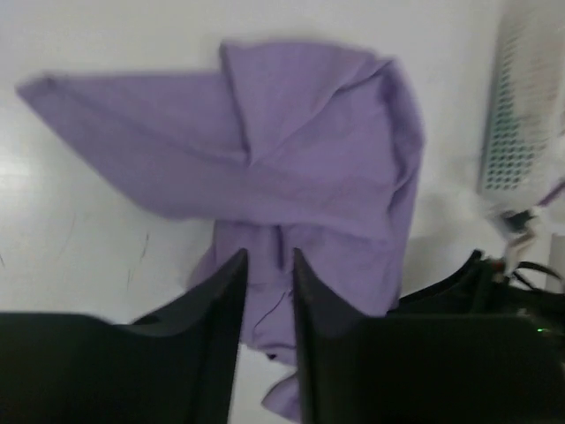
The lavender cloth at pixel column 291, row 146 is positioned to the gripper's right.
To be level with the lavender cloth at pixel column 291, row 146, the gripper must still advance 17.2 cm.
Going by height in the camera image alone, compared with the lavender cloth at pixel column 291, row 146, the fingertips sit lower.
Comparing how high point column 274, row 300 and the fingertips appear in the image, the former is lower.
